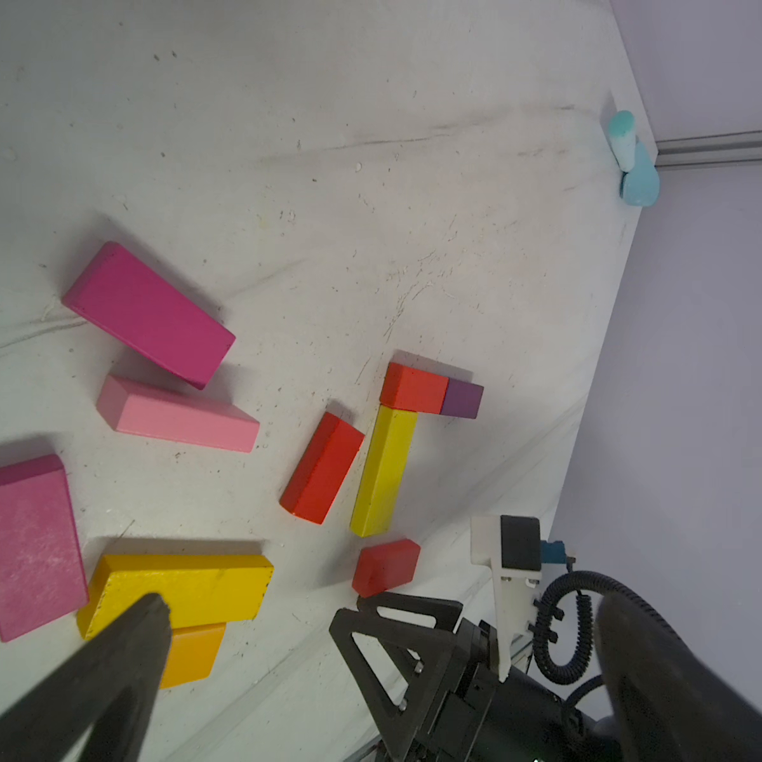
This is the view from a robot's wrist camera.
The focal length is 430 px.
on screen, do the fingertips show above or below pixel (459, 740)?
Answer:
Above.
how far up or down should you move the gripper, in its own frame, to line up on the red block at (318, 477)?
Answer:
8.2 centimetres down.
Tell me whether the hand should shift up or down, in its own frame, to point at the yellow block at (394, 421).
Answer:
Down.
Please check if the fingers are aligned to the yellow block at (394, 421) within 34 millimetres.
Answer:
No.
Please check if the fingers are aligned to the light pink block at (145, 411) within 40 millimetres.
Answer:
No.
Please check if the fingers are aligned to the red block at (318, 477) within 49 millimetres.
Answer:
No.
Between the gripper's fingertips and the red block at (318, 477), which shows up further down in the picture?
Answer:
The gripper's fingertips.
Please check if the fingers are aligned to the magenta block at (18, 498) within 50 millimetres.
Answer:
No.
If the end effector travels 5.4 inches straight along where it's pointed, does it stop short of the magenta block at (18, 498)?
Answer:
No.
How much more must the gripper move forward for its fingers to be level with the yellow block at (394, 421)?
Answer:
19.6 centimetres.
